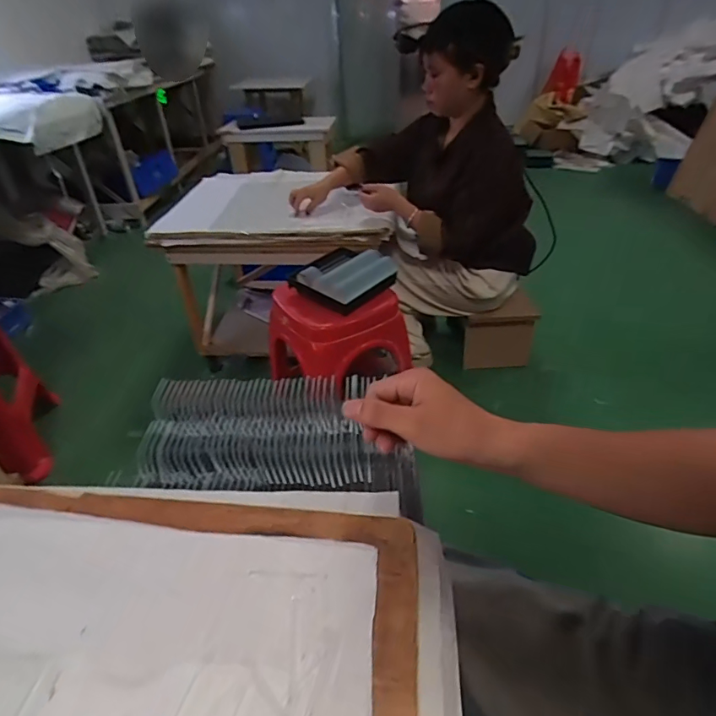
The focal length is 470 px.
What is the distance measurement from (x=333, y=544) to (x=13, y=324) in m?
1.933

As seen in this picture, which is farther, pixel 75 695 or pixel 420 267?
pixel 420 267

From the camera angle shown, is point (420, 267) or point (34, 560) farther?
point (420, 267)

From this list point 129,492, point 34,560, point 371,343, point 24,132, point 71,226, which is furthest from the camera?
point 71,226

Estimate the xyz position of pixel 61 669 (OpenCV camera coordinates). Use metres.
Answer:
(-0.182, 0.192, 0.290)

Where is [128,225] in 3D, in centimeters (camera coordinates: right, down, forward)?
(-121.3, -70.4, 249.5)

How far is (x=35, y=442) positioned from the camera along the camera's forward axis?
4.308ft

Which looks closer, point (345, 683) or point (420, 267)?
point (345, 683)

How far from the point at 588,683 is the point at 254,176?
1.634 metres

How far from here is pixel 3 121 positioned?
63.28 inches

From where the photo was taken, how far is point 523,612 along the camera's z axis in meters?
0.431

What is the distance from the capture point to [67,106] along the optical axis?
68.97 inches

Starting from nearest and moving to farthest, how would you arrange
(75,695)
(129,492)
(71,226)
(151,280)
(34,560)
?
(75,695) → (34,560) → (129,492) → (71,226) → (151,280)

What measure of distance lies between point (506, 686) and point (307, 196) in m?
1.252

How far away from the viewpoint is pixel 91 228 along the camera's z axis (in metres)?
2.386

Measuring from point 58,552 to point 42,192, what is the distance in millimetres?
2615

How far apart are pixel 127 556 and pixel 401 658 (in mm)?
209

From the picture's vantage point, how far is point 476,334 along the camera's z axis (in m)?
1.613

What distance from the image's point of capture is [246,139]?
7.754 ft

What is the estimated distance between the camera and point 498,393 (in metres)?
1.767

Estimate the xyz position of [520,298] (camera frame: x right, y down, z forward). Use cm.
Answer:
(52.3, -19.2, 151.8)

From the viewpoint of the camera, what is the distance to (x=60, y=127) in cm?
174.6

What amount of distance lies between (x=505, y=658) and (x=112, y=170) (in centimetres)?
260.1
